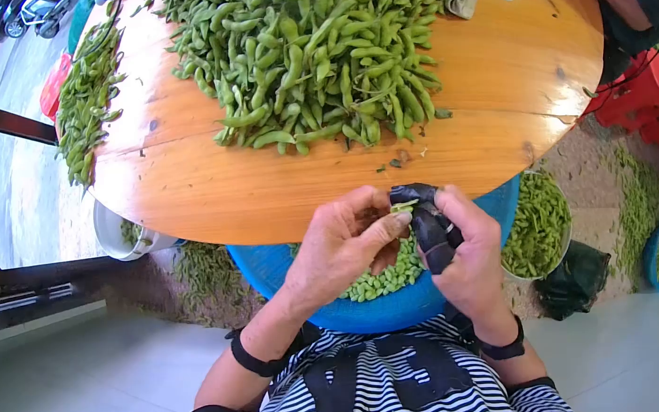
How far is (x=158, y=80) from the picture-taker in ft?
1.11

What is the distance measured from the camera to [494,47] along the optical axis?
11.45 inches

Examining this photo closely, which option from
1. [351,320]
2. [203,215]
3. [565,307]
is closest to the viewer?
[203,215]

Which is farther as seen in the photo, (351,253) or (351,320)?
(351,320)

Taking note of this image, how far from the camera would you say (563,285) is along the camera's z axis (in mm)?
907

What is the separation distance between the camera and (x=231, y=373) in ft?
0.87

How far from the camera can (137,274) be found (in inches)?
45.12

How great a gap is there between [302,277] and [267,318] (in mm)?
60

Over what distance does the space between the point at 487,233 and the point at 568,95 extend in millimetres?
272

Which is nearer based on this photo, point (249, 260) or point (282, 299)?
point (282, 299)

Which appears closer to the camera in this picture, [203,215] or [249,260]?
[203,215]

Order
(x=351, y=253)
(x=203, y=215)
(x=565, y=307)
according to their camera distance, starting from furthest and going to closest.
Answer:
(x=565, y=307)
(x=203, y=215)
(x=351, y=253)

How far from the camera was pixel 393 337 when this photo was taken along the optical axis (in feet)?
1.12

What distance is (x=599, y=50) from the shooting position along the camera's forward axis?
266 mm

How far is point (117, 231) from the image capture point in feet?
2.97

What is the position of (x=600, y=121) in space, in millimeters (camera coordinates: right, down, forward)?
(1405, -475, 958)

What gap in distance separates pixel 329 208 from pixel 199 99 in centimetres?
23.6

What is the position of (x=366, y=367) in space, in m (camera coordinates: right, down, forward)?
(0.037, 0.174, 0.274)

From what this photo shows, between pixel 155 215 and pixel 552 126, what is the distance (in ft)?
1.70

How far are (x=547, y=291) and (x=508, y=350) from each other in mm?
1045

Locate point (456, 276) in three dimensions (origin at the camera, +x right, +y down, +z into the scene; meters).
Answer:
(0.099, 0.055, 0.206)

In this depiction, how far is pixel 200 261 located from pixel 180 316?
0.929 ft

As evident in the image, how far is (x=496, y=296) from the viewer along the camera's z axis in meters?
0.21
